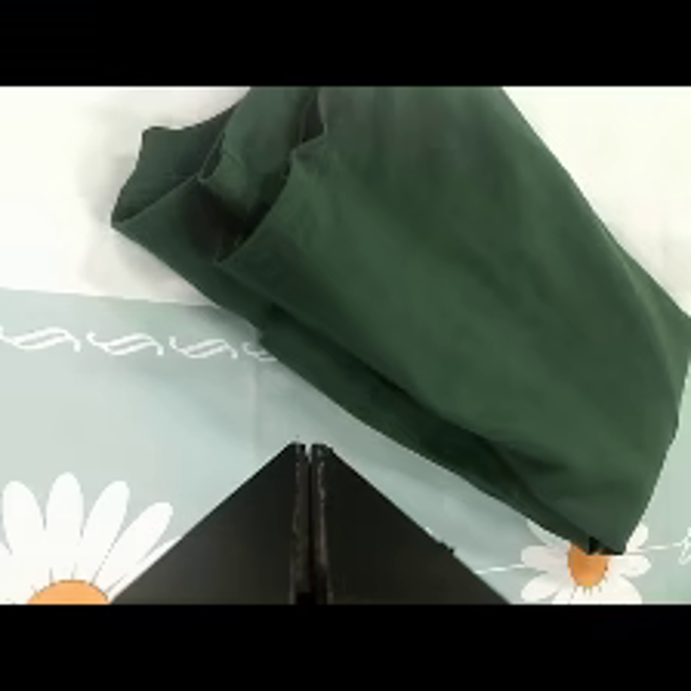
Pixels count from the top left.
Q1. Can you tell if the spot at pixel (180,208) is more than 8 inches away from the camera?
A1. Yep

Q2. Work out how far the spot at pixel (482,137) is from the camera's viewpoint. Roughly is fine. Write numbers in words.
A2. Fifteen inches

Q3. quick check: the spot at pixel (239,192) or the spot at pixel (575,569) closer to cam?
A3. The spot at pixel (239,192)

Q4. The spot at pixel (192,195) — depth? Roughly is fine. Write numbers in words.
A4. Twelve inches

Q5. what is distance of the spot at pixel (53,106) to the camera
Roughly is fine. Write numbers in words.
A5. Twelve inches

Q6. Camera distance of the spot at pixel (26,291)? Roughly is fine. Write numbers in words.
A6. Eleven inches

